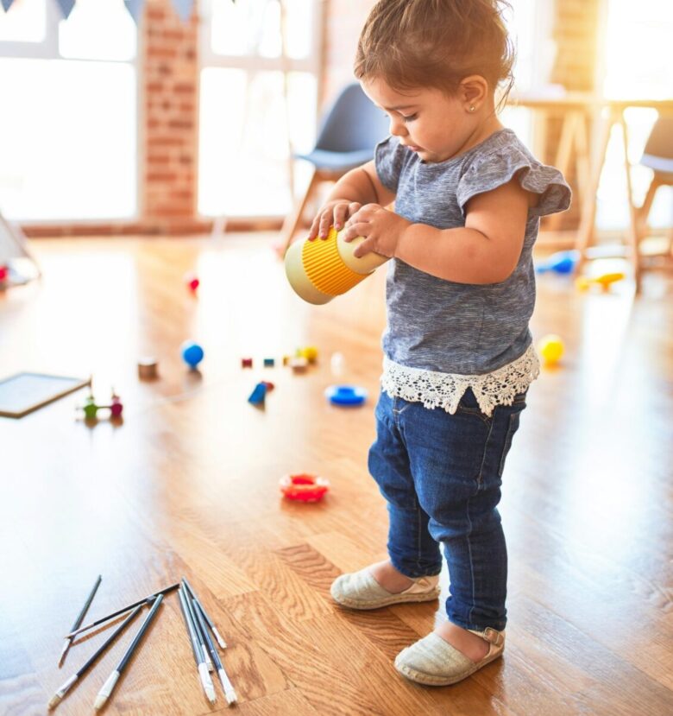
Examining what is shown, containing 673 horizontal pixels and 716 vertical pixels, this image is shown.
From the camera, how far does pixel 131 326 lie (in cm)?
281

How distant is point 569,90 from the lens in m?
4.96

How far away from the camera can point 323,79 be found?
505cm

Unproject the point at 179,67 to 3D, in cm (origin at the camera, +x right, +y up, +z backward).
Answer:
(-77, 143, -457)

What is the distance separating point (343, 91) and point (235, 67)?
2.87 feet

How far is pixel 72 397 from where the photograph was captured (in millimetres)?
2158

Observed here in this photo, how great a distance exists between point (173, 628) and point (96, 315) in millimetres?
1854

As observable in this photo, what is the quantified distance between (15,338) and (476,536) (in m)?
1.84

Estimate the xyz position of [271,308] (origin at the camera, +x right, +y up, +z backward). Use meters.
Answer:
(-0.22, 0.17, -3.14)

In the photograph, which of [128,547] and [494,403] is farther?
[128,547]

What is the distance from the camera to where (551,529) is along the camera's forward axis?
1.58 meters

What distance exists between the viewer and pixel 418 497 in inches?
46.5

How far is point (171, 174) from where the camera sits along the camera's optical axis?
4.70 meters

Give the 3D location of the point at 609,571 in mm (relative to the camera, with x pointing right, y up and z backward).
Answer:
(424, -331, -1443)

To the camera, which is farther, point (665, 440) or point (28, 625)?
point (665, 440)

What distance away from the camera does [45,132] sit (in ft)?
14.9

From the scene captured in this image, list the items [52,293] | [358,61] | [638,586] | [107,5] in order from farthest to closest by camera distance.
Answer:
[107,5] → [52,293] → [638,586] → [358,61]

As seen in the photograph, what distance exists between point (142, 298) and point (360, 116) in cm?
147

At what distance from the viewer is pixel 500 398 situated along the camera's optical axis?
1.13m

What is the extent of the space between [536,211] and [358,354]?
60.1 inches

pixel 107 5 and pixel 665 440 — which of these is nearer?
pixel 665 440

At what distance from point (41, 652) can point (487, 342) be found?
0.68m

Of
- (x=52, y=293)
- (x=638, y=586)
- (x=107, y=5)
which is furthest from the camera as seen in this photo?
(x=107, y=5)
